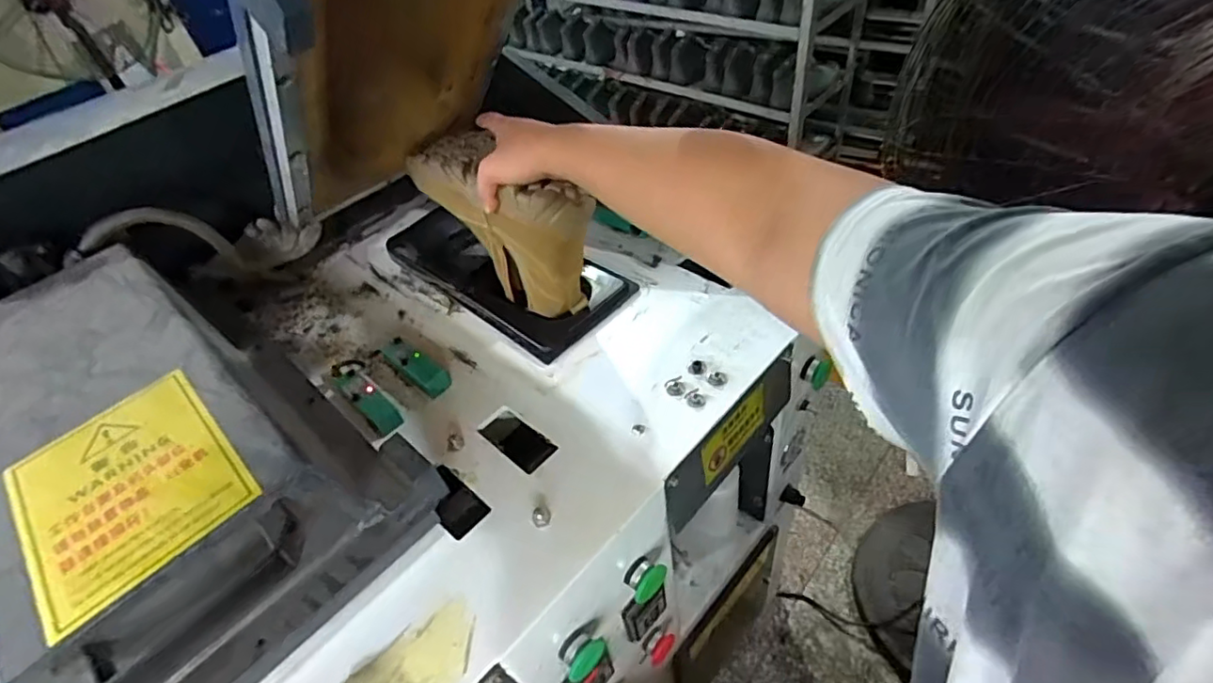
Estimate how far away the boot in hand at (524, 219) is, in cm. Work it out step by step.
Edges: (443, 136), (583, 308)
True span ≈ 25.1 cm
Span in pixels = √((583 − 443)² + (308 − 136)²) = 222 px
Focal length ≈ 590 px
Distance = focal length × true span / span in pixels = 590 × 25.1 / 222 = 66.7 cm
